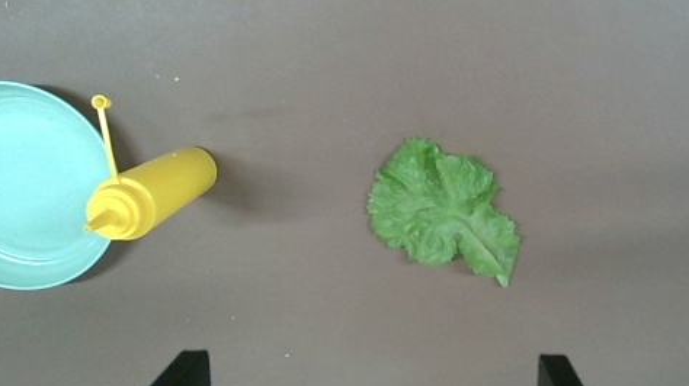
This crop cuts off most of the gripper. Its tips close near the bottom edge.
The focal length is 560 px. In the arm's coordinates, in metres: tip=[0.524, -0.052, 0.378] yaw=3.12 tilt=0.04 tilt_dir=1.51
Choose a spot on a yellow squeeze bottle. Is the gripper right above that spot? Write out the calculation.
Yellow squeeze bottle: at (130, 203)
Spot straight below the gripper: (401, 166)
Error right in the picture ~ -0.187 m
Error up in the picture ~ -0.002 m
Picture right, in the arm's axes = (cos(yaw), sin(yaw)) = (cos(3.12), sin(3.12)) = (-1.000, 0.022)
Picture up, in the arm's axes = (-sin(yaw), cos(yaw)) = (-0.022, -1.000)
Move = error right * picture right + error up * picture up = -0.187 * (-1.000, 0.022) + (-0.002) * (-0.022, -1.000) = (0.187, -0.002) m
Goal = tip + move = (0.524, -0.052) + (0.187, -0.002) = (0.711, -0.054) m
Length of the move = sqrt(0.187**2 + (-0.002)**2) = 0.187 m
Lined up (within 0.02 m)? 0.187 >= 0.02, so no
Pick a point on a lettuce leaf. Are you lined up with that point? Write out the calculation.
Lettuce leaf: at (430, 211)
Spot straight below the gripper: (401, 166)
Error right in the picture ~ 0.028 m
Error up in the picture ~ -0.043 m
Picture right, in the arm's axes = (cos(yaw), sin(yaw)) = (cos(3.12), sin(3.12)) = (-1.000, 0.022)
Picture up, in the arm's axes = (-sin(yaw), cos(yaw)) = (-0.022, -1.000)
Move = error right * picture right + error up * picture up = 0.028 * (-1.000, 0.022) + (-0.043) * (-0.022, -1.000) = (-0.027, 0.044) m
Goal = tip + move = (0.524, -0.052) + (-0.027, 0.044) = (0.497, -0.008) m
Length of the move = sqrt((-0.027)**2 + 0.044**2) = 0.052 m
Lined up (within 0.02 m)? 0.052 >= 0.02, so no
